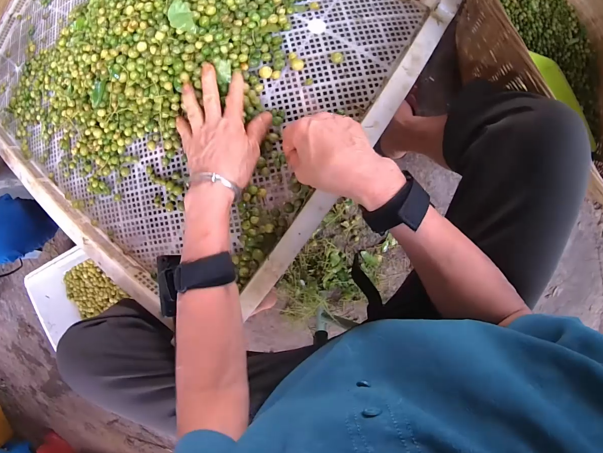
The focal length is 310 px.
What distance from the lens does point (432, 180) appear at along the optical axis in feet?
2.152

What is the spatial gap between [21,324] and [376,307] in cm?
140.6

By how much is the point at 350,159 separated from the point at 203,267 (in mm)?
166

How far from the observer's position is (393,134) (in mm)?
562

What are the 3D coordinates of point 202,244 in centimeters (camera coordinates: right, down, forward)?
(-9.6, 1.8, 29.1)

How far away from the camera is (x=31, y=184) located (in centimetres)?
36.8

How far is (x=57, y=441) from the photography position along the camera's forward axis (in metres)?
0.958

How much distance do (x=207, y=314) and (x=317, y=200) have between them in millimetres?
168

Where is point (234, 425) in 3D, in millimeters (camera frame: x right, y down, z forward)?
(-52, 181, 235)

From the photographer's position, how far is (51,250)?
79.2cm

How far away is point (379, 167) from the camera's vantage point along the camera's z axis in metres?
0.257

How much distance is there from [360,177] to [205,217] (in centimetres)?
15.1

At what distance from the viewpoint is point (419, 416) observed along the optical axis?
0.159 meters

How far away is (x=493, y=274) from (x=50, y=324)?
1000 millimetres

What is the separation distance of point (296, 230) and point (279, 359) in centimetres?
17.0

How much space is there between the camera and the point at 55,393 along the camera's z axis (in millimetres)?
885

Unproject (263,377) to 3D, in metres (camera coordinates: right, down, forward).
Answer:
(-0.041, 0.189, 0.356)

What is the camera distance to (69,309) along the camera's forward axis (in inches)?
28.88
